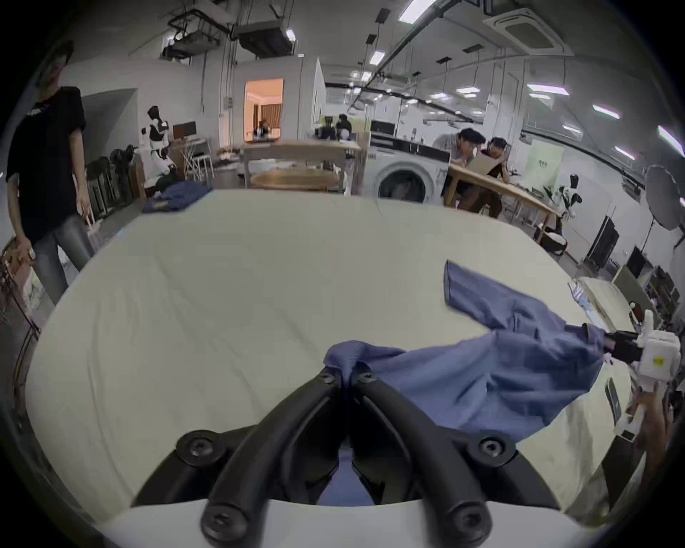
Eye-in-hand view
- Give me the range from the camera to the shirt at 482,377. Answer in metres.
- Roughly 0.196 metres from the viewpoint.
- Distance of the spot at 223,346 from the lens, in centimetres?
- Somewhere near 24.8 centimetres.
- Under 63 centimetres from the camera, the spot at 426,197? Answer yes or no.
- no
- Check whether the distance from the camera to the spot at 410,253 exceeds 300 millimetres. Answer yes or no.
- yes
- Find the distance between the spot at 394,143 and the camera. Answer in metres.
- It's roughly 1.064 metres from the lens.
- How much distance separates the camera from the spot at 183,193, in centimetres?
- Approximately 62.3 centimetres.
